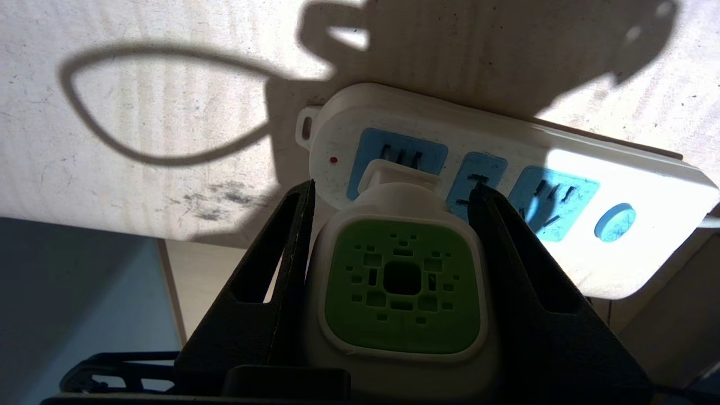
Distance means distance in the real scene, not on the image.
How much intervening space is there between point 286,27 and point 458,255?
0.12m

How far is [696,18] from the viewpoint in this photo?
0.14 meters

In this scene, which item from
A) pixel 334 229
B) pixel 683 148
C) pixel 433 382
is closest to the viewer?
pixel 433 382

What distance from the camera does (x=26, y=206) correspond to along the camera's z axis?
21.8 centimetres

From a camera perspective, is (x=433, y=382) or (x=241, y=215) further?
(x=241, y=215)

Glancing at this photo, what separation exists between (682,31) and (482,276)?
0.487 feet

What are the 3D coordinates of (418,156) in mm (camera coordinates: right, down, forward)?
(24, -22, 154)

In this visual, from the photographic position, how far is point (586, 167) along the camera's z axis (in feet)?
0.51

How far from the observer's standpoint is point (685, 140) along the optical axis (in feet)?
0.58

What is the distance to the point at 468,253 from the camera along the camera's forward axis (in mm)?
90

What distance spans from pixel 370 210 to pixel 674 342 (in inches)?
56.29

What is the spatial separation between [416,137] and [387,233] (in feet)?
0.23

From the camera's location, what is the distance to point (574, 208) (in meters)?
0.17

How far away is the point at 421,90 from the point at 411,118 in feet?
0.09

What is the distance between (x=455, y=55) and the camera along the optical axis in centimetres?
15.7

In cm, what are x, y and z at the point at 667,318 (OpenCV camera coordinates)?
(95.7, 34.5, 113.2)

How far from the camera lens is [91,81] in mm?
170

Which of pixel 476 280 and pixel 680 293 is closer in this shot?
pixel 476 280

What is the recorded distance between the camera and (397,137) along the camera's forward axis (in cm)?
15.0

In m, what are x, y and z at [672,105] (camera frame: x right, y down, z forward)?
(0.143, -0.047, 0.167)

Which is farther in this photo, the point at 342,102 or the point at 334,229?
the point at 342,102

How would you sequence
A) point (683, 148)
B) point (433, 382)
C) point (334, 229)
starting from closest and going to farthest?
point (433, 382)
point (334, 229)
point (683, 148)

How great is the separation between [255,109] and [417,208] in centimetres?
10.9
